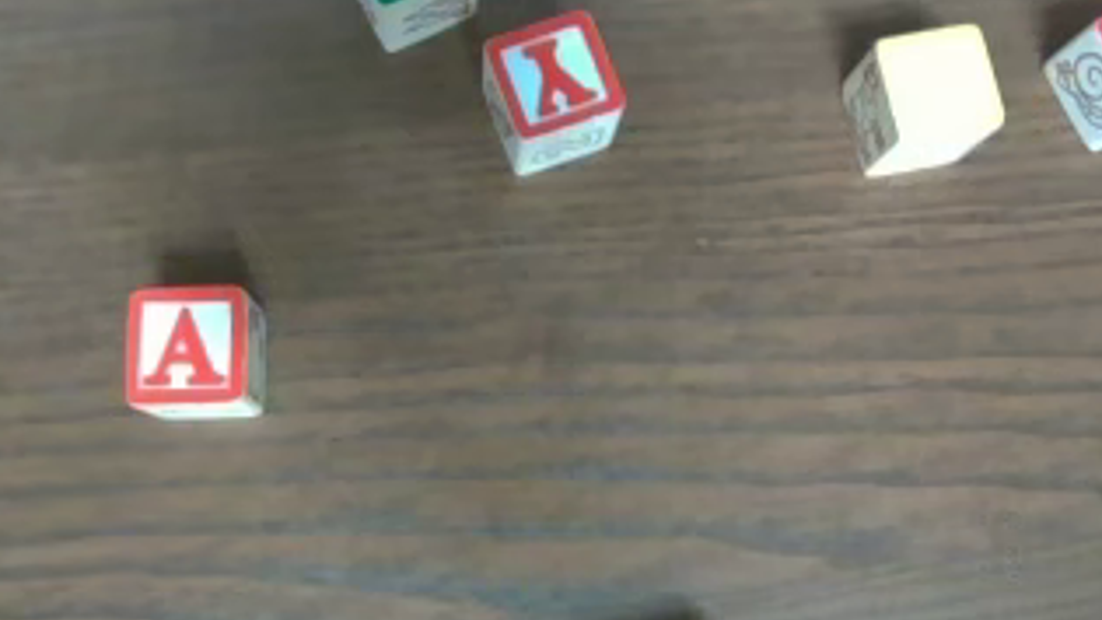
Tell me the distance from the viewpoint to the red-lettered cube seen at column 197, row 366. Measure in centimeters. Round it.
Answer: 29 centimeters
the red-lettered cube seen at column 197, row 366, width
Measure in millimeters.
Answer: 34 millimeters
